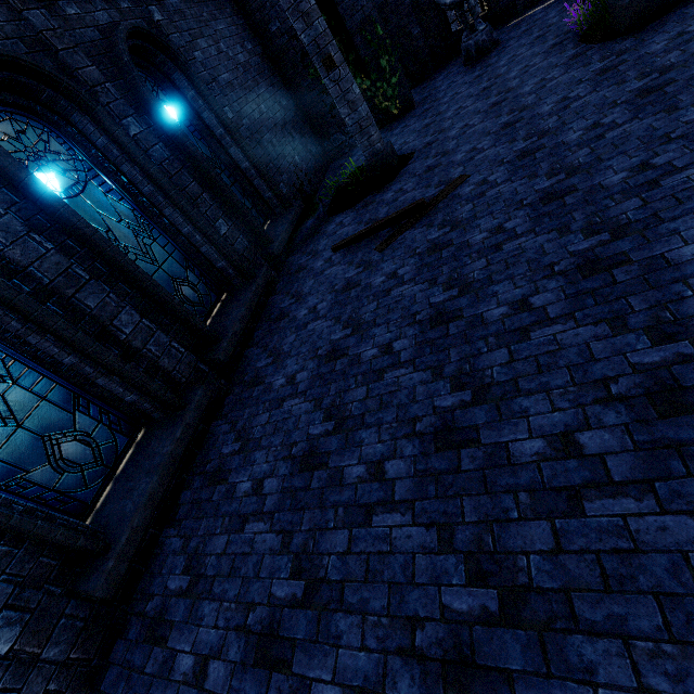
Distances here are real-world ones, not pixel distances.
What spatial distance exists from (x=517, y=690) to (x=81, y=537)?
379 centimetres

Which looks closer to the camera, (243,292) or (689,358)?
(689,358)

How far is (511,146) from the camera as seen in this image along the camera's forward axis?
5.69m

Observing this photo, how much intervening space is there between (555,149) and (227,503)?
636 cm

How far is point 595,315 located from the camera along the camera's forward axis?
291cm

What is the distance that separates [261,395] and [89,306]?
7.81 ft

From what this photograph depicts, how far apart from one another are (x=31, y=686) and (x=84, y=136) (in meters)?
6.55

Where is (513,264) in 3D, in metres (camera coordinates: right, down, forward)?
(1.86, -0.92, 3.87)

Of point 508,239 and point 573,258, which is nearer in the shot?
point 573,258

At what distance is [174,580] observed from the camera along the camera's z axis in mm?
3619

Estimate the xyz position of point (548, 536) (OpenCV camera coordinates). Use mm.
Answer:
(1237, 1164, 2135)

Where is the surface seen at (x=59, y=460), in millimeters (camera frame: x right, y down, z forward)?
(-3249, 1279, 3916)

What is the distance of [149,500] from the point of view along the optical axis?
12.7ft

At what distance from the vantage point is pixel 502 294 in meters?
3.66

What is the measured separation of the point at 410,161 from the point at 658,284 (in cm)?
650

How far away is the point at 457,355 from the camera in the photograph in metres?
3.47

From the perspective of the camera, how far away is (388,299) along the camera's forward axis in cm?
479

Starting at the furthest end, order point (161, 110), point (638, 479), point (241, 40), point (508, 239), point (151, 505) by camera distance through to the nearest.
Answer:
point (241, 40)
point (161, 110)
point (508, 239)
point (151, 505)
point (638, 479)

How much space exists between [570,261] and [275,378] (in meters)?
3.88

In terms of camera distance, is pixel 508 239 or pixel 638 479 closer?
pixel 638 479

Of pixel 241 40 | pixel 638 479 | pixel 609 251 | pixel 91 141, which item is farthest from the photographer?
pixel 241 40

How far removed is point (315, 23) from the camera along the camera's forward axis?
21.2ft

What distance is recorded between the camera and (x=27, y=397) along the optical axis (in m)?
3.85
